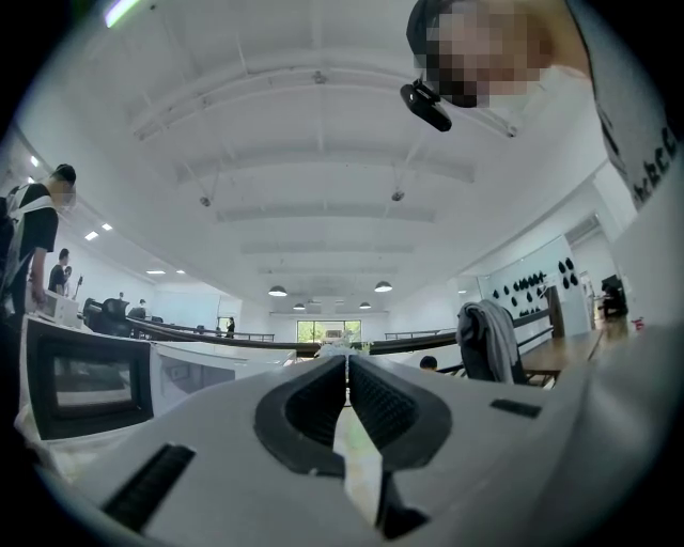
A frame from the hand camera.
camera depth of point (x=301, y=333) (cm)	647.2
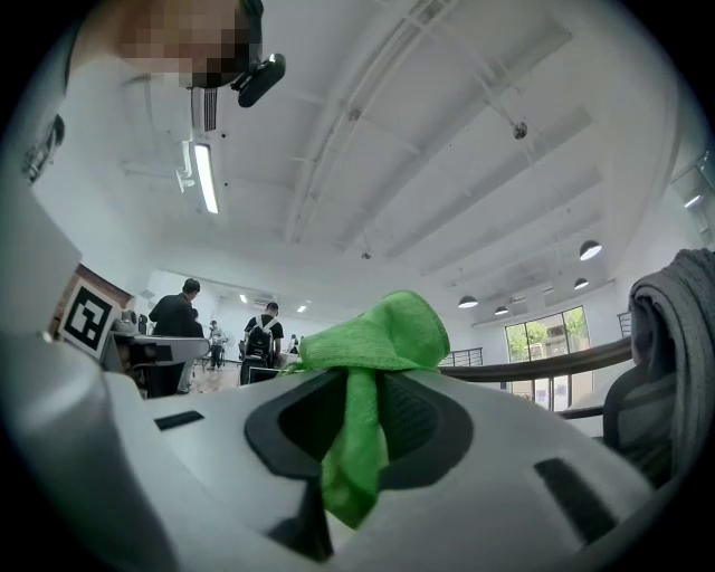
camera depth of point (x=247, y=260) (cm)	318.1
